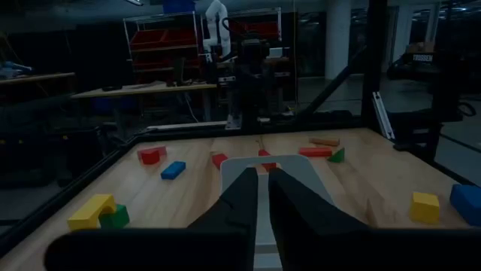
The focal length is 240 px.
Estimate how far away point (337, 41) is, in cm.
447.5
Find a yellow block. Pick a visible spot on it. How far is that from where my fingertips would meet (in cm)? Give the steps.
Where the fingertips would meet: at (264, 180), depth ≈ 11.0 cm
Yellow block: at (425, 204), depth ≈ 33.5 cm
Forward = object depth - fingertip depth = 33.5 - 11.0 = 22.5 cm
Right of the fingertips ≈ 24.4 cm
Down from the fingertips ≈ 7.3 cm
Straight-line distance = √(forward² + right² + down²) = √(22.5² + 24.4² + 7.3²) = 34.0 cm
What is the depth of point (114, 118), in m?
3.50
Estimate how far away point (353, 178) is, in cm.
47.1
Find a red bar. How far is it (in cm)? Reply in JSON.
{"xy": [316, 150], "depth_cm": 58.4}
